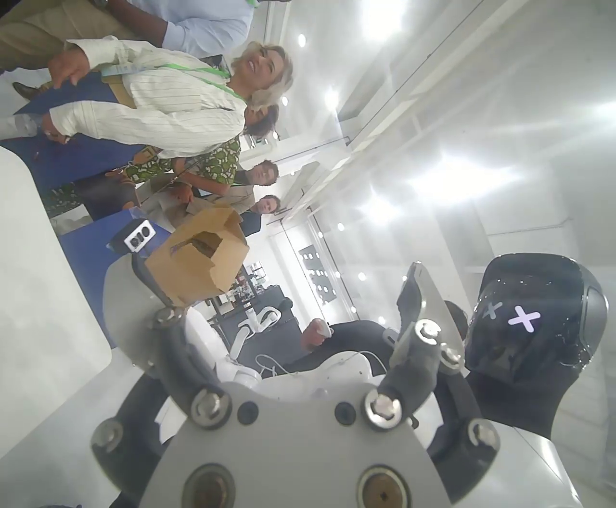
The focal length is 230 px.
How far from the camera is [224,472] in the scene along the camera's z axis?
0.046 metres

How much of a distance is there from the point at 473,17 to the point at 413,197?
3.358 metres

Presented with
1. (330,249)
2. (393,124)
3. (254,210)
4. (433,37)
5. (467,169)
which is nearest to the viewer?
(254,210)

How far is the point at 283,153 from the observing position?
20.851ft

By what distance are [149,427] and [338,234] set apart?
766.5cm

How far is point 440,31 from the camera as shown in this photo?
3.321 metres

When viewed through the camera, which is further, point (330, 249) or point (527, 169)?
point (330, 249)

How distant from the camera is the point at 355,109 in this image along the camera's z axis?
19.224 feet

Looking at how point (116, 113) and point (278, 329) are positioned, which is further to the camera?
point (278, 329)

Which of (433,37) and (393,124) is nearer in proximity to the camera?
(433,37)

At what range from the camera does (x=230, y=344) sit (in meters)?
3.514

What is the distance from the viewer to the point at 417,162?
17.771ft

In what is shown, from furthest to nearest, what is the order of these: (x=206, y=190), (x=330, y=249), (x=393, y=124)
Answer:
(x=330, y=249) → (x=393, y=124) → (x=206, y=190)

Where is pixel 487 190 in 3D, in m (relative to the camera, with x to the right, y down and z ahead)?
(3.810, -1.272, 4.473)

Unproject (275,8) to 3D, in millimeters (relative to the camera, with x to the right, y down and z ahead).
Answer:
(-442, -4441, 3876)

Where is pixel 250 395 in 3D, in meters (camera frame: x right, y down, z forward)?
(-0.014, 0.039, 0.062)

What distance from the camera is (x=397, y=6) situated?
3.301 meters

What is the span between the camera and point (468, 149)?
4.559 metres

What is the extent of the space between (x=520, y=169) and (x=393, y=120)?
2941mm

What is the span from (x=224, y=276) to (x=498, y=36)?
5.232 m

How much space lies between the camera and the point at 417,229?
217.81 inches

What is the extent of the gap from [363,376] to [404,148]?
6370mm

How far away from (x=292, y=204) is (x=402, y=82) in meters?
4.659
